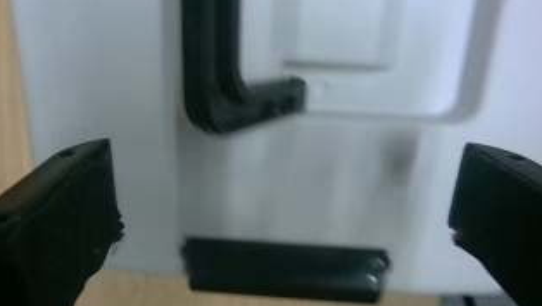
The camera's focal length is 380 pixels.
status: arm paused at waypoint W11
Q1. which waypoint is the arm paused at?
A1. waypoint W11

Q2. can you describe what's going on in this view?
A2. a blurry pale grey or white panel with raised and recessed areas fills most of the view, with a bent black piece near the top and a straight black bar near the bottom. black gripper fingers show at the left and right edges, and there's a tan, wood-like surface around the panel.

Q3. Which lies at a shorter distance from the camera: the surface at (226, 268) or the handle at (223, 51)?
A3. The handle at (223, 51)

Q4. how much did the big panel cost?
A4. i can't tell the price from a photo.

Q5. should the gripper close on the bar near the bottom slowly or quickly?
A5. slowly

